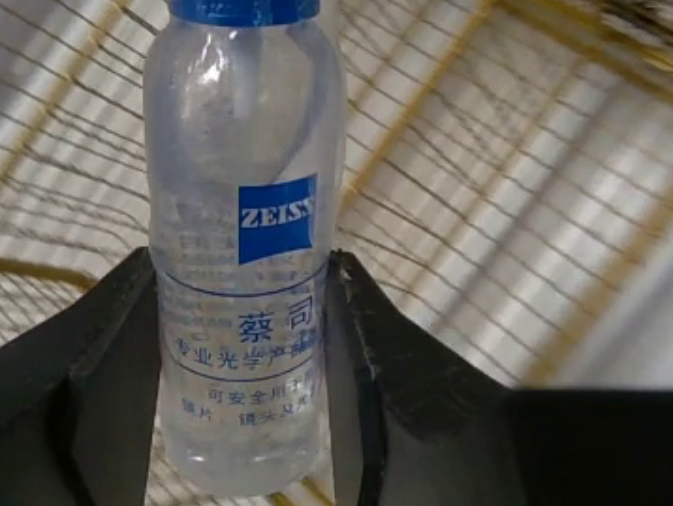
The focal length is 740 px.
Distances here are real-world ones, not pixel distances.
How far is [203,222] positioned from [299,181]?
17mm

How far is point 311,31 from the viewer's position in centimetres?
11.0

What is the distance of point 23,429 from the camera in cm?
6.5

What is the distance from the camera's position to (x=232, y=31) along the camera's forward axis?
106mm

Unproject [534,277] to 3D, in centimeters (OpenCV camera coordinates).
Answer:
(9.1, 1.1, 35.3)

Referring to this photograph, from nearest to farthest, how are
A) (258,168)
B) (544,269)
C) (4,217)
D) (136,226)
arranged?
(258,168) < (544,269) < (136,226) < (4,217)

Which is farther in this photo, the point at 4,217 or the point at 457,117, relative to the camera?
the point at 4,217

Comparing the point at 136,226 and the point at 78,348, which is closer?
the point at 78,348

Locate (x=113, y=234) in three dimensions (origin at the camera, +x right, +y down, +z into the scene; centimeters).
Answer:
(-13.5, -1.1, 43.8)

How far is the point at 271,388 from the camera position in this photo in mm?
135

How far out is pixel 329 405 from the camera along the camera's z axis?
0.130m

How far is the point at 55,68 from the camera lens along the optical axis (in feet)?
1.578

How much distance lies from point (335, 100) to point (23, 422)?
7.1 cm

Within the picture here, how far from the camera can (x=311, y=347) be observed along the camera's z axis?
0.450ft

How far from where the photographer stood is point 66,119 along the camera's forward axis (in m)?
0.460

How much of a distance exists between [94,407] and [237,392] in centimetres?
4.6

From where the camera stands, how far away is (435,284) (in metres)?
0.369

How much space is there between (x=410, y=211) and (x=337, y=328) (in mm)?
265

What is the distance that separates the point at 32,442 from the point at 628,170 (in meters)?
0.325

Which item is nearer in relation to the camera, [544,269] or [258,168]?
[258,168]

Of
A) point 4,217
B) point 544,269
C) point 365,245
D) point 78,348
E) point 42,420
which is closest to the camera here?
point 42,420

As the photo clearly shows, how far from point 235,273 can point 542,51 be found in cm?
28.3

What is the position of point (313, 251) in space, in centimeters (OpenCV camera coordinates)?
(-0.4, 0.0, 12.7)
